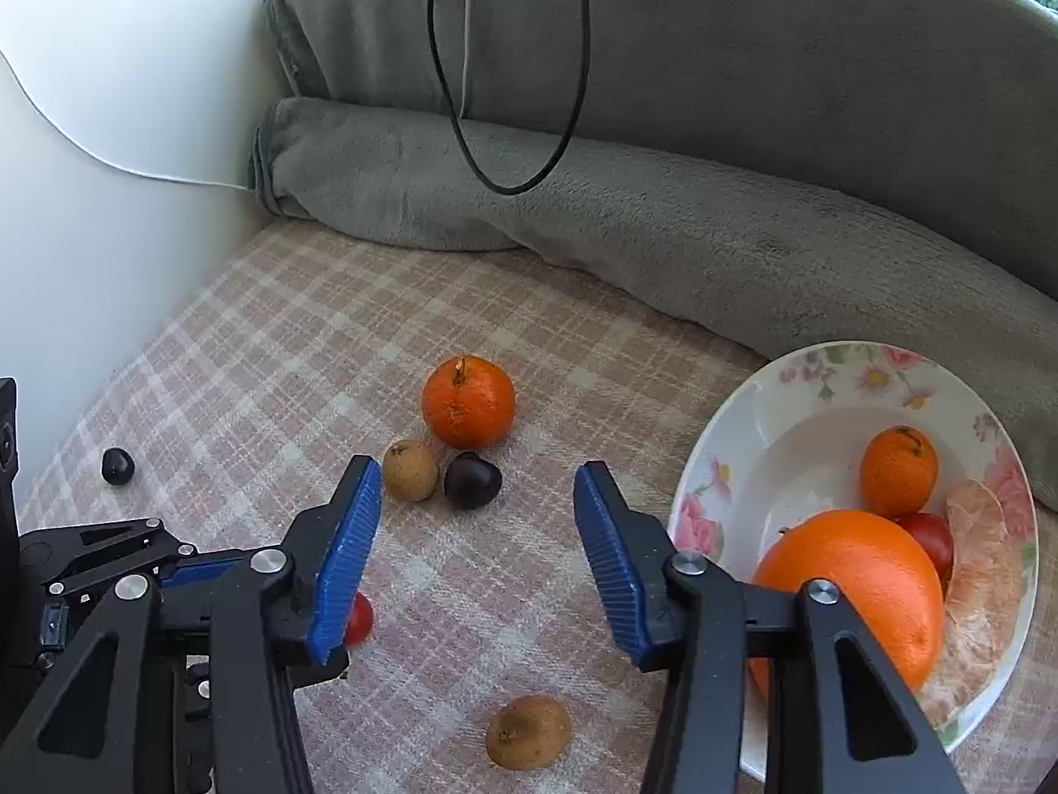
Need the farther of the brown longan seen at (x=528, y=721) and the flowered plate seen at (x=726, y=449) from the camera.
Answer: The flowered plate is more distant.
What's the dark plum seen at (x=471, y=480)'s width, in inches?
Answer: Around 0.9 in, I'd say.
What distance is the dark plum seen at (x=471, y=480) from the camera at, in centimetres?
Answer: Approximately 18.6 cm.
